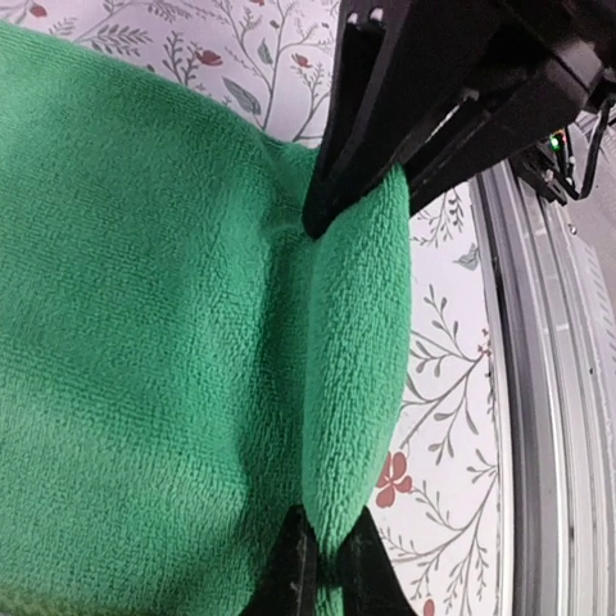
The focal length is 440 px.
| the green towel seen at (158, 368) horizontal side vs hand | left |
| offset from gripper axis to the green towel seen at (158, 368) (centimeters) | left by 3.9 and up by 3.3 |
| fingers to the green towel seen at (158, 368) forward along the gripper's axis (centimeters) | 1.5 |
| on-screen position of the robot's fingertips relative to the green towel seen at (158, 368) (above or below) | below |
